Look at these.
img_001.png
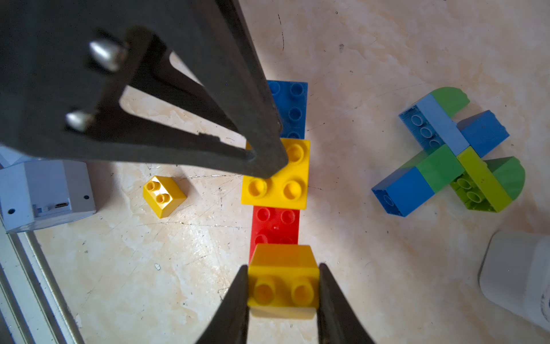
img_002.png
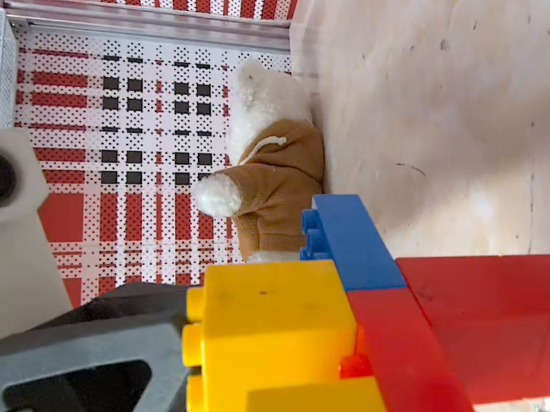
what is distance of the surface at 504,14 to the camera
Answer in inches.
~8.1 in

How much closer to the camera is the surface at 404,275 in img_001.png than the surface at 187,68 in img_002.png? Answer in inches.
23.9 in

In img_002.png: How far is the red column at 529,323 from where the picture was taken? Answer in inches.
~4.9 in

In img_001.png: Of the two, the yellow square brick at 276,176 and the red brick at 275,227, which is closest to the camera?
the yellow square brick

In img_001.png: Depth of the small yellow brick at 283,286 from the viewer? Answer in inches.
~3.3 in

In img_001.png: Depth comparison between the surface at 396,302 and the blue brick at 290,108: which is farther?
the surface at 396,302

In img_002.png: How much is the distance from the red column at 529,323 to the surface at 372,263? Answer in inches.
~1.9 in

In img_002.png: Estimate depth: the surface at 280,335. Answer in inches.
~4.4 in

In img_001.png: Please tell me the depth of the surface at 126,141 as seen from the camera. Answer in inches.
~2.4 in

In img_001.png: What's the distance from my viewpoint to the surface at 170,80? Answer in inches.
~3.5 in

